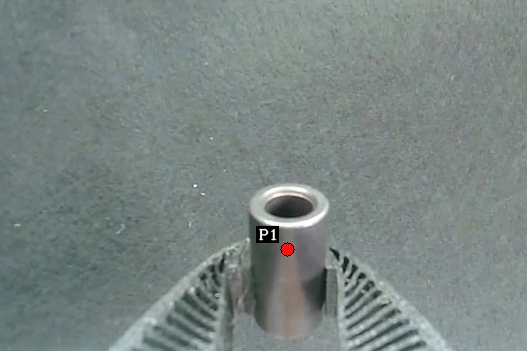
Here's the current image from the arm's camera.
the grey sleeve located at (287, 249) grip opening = 1.8 cm
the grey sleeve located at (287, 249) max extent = 4.0 cm
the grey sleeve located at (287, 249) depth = 11.1 cm
